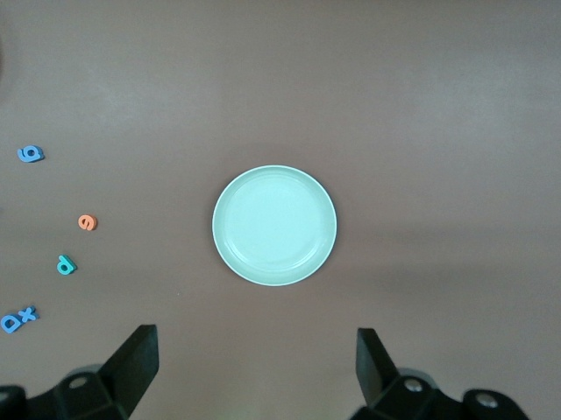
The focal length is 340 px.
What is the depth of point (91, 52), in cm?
51.7
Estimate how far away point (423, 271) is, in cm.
58.2
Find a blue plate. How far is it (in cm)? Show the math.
Pixel: (273, 219)
Endpoints: (212, 225), (336, 225)
Size in pixels = 336 - 212 = 124 px
True size ≈ 19.8 cm
Distance from the camera = focal length * true size / size in pixels = 340 * 19.8 / 124 = 54.3 cm
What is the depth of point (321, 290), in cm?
58.7
